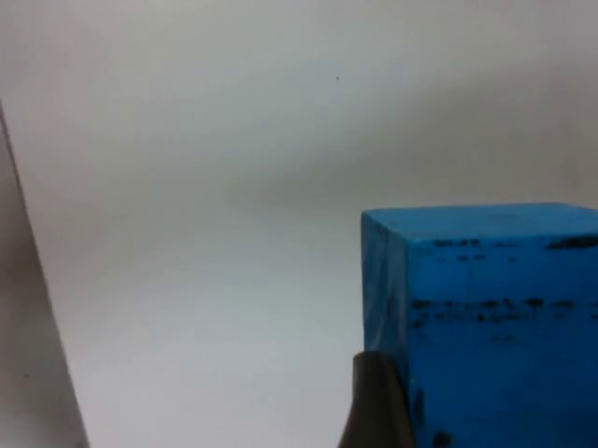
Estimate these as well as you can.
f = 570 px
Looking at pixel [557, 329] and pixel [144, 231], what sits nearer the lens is pixel [557, 329].
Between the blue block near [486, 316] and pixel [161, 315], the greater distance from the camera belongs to pixel [161, 315].
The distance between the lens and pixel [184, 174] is 26.2 cm.
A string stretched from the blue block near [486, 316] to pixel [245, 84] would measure 19.0 cm.
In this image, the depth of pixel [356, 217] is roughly 26.8 cm.
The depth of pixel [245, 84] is 25.7 cm.
